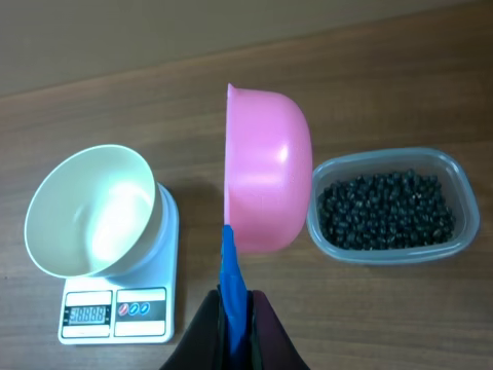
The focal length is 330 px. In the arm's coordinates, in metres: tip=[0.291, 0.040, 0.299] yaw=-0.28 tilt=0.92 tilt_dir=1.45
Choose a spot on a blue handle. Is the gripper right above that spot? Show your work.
Blue handle: pixel (235, 283)
Where the gripper would land: (295, 343)
Offset right in the picture ≈ 0.004 m
Offset up in the picture ≈ 0.003 m
Picture right, in the arm's axes = (cos(yaw), sin(yaw)) = (cos(-0.28), sin(-0.28)) = (0.961, -0.276)
Picture up, in the arm's axes = (-sin(yaw), cos(yaw)) = (0.276, 0.961)
Move = offset right × picture right + offset up × picture up = 0.004 × (0.961, -0.276) + 0.003 × (0.276, 0.961) = (0.005, 0.002) m
Goal = tip + move = (0.291, 0.040) + (0.005, 0.002) = (0.296, 0.042) m
Length of the move = √(0.005² + 0.002²) = 0.005 m
Lined up (within 0.02 m)? 0.005 < 0.02, so yes
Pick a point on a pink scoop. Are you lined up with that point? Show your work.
Pink scoop: pixel (266, 170)
Where the gripper would land: (295, 343)
Offset right in the picture ≈ 0.011 m, ignoring height (the point only appears left of the landing spot because of the viewpoint)
Offset up in the picture ≈ 0.043 m
Picture right, in the arm's axes = (cos(yaw), sin(yaw)) = (cos(-0.28), sin(-0.28)) = (0.961, -0.276)
Picture up, in the arm's axes = (-sin(yaw), cos(yaw)) = (0.276, 0.961)
Move = offset right × picture right + offset up × picture up = 0.011 × (0.961, -0.276) + 0.043 × (0.276, 0.961) = (0.022, 0.038) m
Goal = tip + move = (0.291, 0.040) + (0.022, 0.038) = (0.313, 0.078) m
Length of the move = √(0.022² + 0.038²) = 0.044 m
Lined up (within 0.02 m)? 0.044 ≥ 0.02, so no
